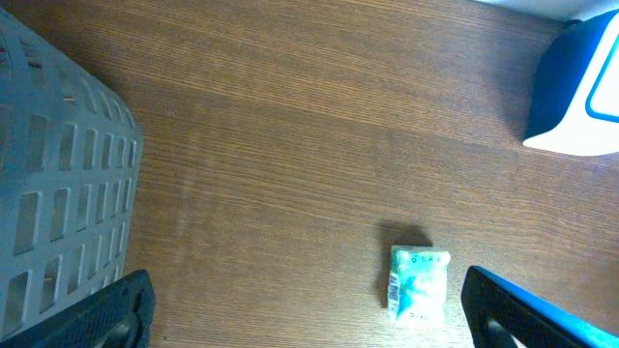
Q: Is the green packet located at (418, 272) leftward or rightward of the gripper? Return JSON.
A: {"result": "right"}
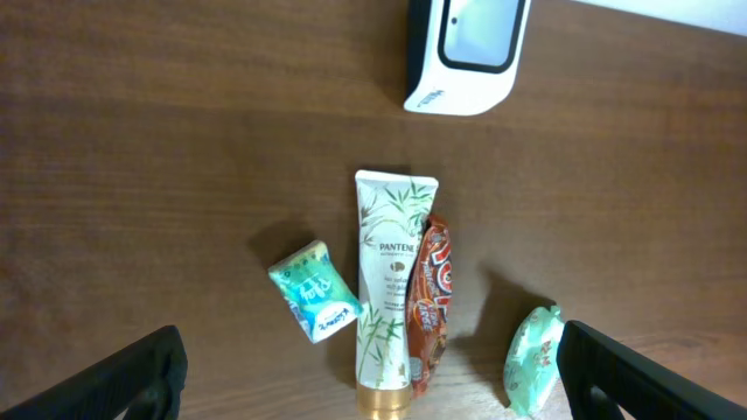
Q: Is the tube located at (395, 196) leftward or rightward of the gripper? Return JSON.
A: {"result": "right"}
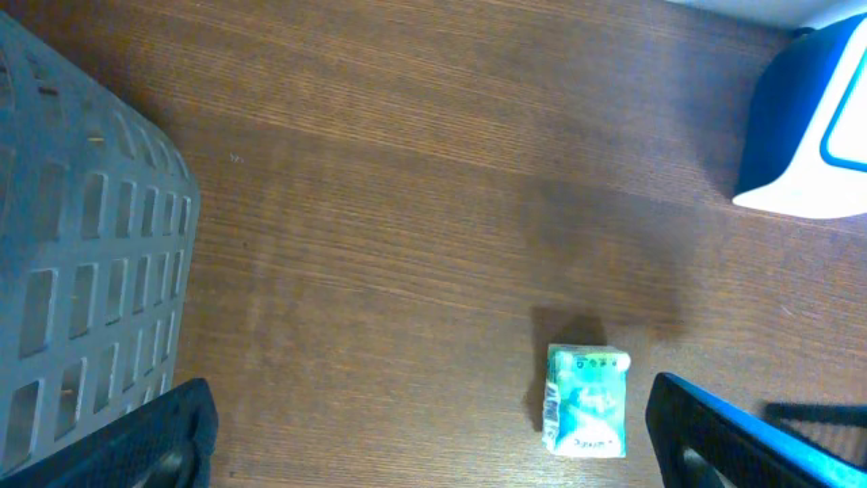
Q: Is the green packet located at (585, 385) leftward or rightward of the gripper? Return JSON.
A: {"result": "right"}
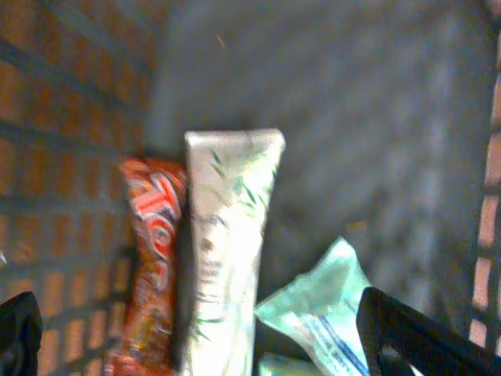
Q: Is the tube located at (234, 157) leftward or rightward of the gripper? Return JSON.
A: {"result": "right"}
